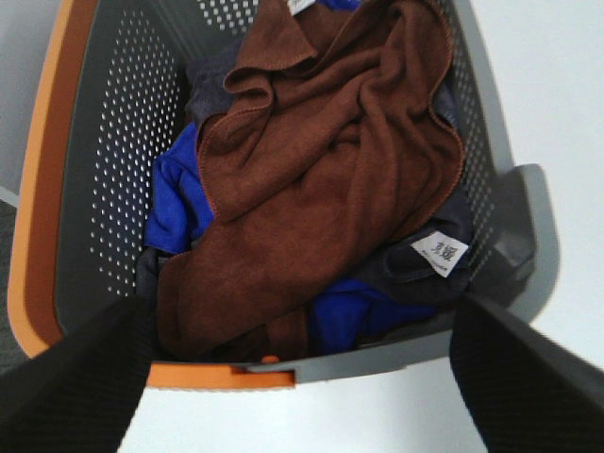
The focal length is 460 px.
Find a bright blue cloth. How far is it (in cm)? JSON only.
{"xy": [175, 212], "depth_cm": 36.9}
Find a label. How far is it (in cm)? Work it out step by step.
Pixel: (440, 253)
Endpoints: (424, 238), (457, 263)
Size in the image = √((457 - 424)² + (263 - 238)²) = 41 px
Real size ≈ 2.8 cm
Depth = focal length · real size / size in the image = 460 · 2.8 / 41 = 31.4 cm
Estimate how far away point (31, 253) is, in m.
0.246
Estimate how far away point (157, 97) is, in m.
0.421
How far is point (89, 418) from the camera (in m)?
0.088
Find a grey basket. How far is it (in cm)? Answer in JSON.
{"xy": [113, 160], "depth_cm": 33.7}
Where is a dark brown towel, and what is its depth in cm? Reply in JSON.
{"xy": [321, 179], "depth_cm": 32.1}
